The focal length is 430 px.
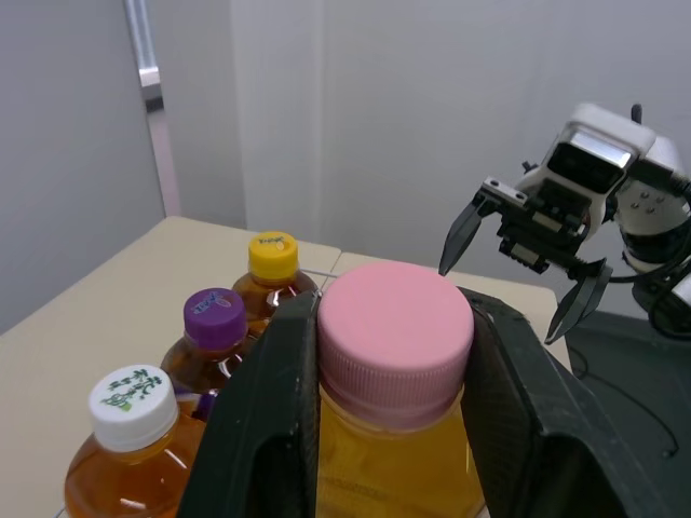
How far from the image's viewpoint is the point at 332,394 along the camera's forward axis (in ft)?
0.273

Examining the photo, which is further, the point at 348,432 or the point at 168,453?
the point at 168,453

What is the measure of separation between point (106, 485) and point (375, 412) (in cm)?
14.4

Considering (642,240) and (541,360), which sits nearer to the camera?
(541,360)

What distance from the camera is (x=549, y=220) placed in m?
0.266

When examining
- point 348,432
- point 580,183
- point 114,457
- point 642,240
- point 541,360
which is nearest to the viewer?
point 541,360

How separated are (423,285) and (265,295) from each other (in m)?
0.190

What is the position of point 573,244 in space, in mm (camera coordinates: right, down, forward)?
(146, -10, 273)

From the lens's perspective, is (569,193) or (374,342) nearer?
(374,342)

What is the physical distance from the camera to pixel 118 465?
16.3cm

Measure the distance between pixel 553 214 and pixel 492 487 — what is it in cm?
23.0

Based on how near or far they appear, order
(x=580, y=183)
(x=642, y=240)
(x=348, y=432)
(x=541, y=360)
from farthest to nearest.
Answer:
(x=642, y=240) → (x=580, y=183) → (x=348, y=432) → (x=541, y=360)

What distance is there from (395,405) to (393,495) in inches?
1.40

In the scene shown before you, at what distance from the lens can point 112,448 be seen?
0.514 feet

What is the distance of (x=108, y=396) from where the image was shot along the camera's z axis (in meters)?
0.158

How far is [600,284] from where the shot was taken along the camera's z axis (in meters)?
0.264

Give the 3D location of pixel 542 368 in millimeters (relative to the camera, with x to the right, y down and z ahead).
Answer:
(30, 17, 64)

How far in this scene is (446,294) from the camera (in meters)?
0.086

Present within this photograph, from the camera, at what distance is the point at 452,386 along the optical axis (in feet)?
0.258

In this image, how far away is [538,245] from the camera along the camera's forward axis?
0.278 m

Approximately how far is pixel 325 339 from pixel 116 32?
2.972 feet

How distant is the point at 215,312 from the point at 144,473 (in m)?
0.073

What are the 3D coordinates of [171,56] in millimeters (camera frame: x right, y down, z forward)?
(-357, -409, 843)
